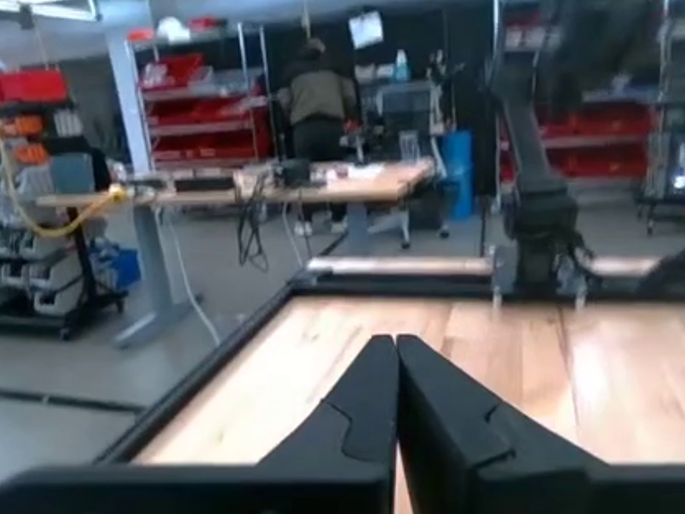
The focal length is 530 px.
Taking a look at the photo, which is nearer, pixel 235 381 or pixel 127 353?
pixel 235 381

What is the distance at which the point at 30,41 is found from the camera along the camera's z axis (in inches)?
198.29

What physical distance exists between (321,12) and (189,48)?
1.59 meters

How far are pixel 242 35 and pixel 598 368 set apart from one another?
595.3cm

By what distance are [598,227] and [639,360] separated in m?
4.25

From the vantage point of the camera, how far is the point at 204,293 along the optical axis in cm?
374.5

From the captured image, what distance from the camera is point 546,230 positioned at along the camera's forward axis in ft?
2.36

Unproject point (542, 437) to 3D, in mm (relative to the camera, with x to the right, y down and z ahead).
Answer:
(25, 22, 64)

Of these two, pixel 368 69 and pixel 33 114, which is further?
pixel 368 69

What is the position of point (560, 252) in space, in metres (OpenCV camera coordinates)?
(0.311, -0.007, 0.751)

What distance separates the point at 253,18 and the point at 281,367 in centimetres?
584.6

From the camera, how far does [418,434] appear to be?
0.270 feet

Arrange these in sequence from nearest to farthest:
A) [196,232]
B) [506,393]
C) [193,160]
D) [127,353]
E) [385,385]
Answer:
[385,385], [506,393], [127,353], [196,232], [193,160]

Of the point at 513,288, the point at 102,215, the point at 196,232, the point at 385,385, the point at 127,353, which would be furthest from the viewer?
the point at 196,232

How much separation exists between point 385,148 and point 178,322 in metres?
1.78

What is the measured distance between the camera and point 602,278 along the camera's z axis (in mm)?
761

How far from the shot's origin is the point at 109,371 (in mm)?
2989

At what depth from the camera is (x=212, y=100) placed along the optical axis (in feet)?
19.52

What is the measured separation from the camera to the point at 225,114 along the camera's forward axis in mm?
5921

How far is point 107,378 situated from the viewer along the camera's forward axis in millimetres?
2903

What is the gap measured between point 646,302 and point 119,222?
419.6 centimetres

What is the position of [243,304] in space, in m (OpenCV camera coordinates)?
(-0.660, 0.322, 3.576)

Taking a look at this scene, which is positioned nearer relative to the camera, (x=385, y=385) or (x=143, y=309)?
(x=385, y=385)
